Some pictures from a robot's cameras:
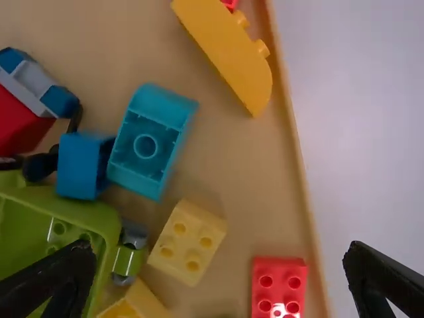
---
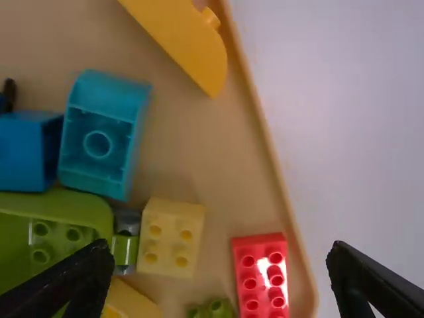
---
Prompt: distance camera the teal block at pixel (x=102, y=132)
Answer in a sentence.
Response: The distance between the camera and the teal block at pixel (x=102, y=132) comes out to 12 centimeters.

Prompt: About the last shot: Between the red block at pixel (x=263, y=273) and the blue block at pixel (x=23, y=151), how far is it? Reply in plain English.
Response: Straight-line distance, the blue block at pixel (x=23, y=151) to the red block at pixel (x=263, y=273): 14 centimeters.

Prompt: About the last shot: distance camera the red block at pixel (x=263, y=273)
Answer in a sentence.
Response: The camera sees the red block at pixel (x=263, y=273) at a depth of 16 centimeters.

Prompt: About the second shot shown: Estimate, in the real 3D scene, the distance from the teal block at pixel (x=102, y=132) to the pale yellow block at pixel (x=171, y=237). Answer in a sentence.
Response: Between the teal block at pixel (x=102, y=132) and the pale yellow block at pixel (x=171, y=237), the distance is 6 centimeters.

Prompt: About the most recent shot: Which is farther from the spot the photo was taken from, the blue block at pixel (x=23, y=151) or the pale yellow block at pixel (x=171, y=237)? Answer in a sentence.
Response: Of the two, the blue block at pixel (x=23, y=151) and the pale yellow block at pixel (x=171, y=237), the farther is the pale yellow block.

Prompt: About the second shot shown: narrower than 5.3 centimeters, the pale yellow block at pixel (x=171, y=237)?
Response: Yes

